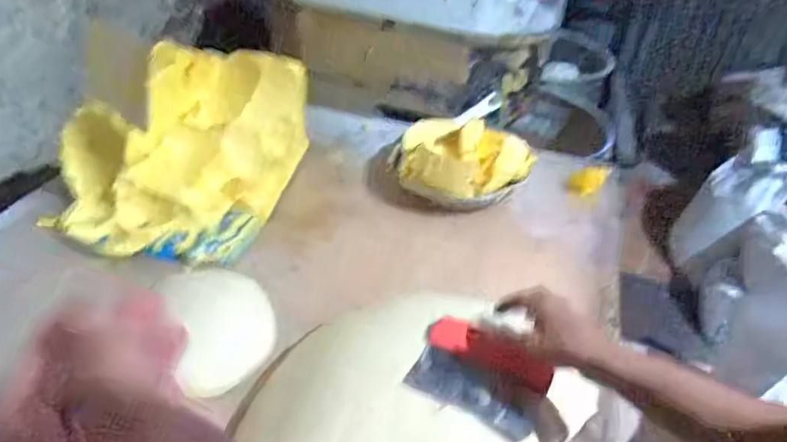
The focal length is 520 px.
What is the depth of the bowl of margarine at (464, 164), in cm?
93.1
